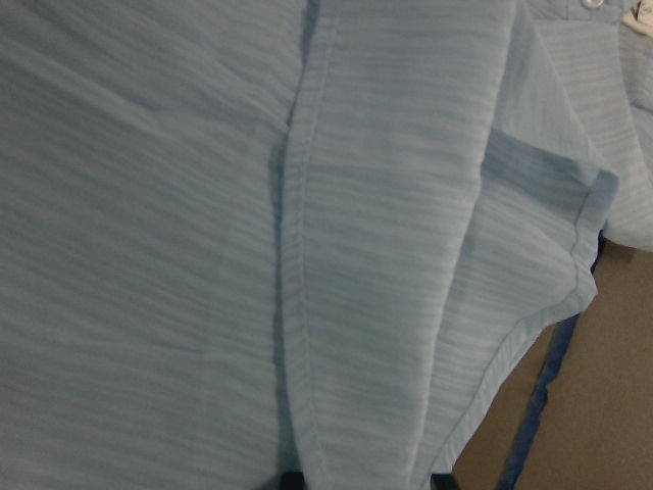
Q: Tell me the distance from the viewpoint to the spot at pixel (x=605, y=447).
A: 0.208 metres.
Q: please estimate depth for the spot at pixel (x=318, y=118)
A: 0.156 metres.
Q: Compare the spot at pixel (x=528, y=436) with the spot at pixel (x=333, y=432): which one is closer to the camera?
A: The spot at pixel (x=333, y=432).
